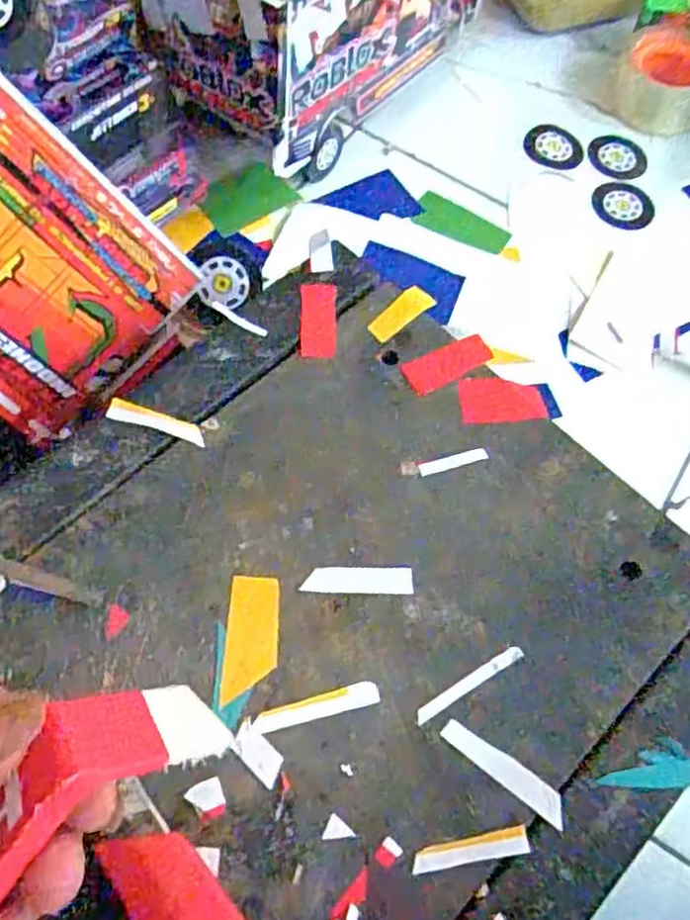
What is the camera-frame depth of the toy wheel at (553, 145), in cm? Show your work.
Edge pixels: (523, 148), (582, 148)
Actual span parallel to the image plane ≈ 5.7 cm
Apparent span = 582 - 523 = 59 px
Focal length ≈ 730 px
Depth = focal length · actual span / apparent span = 730 · 5.7 / 59 = 70.5 cm
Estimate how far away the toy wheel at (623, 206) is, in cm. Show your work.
Edge pixels: (591, 206), (654, 206)
Actual span parallel to the image plane ≈ 5.7 cm
Apparent span = 654 - 591 = 63 px
Depth = focal length · actual span / apparent span = 730 · 5.7 / 63 = 66.0 cm
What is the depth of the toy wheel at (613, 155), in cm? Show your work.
Edge pixels: (587, 157), (646, 157)
Actual span parallel to the image plane ≈ 5.6 cm
Apparent span = 646 - 587 = 59 px
Depth = focal length · actual span / apparent span = 730 · 5.6 / 59 = 69.3 cm
